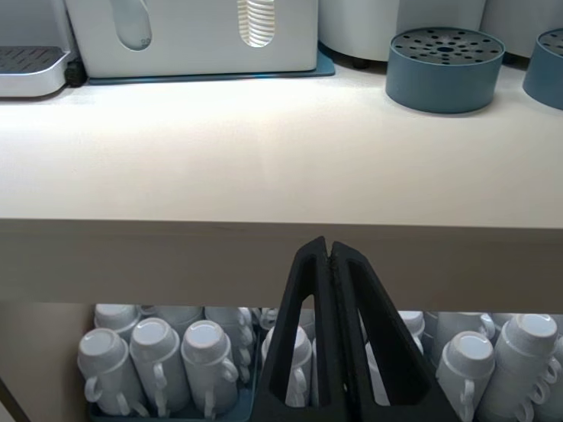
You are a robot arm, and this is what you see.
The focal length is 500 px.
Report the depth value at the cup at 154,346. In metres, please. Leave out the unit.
0.725

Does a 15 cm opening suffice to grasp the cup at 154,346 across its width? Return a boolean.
true

